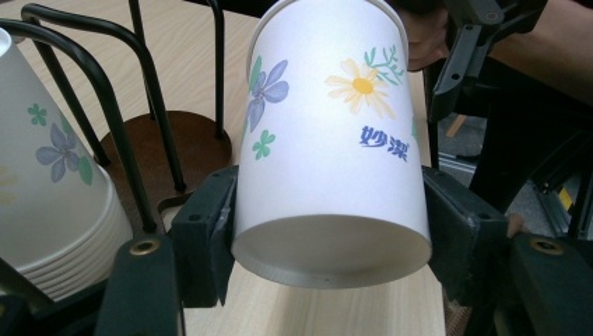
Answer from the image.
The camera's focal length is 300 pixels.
Estimate the camera's range to pixel 480,94. Reply in plain English. -> That's 0.344m.
Pixel 258,196 from pixel 55,286, distance? Reply in plain English. -> About 0.139m.
Distance from camera: which is greater, pixel 13,135 or pixel 55,286? Reply in plain English. -> That would be pixel 55,286.
Range to pixel 13,219? Reply in plain English. -> It's roughly 0.114m from the lens.
Say the depth of pixel 258,196. Reply in plain English. -> Somewhere near 0.067m.
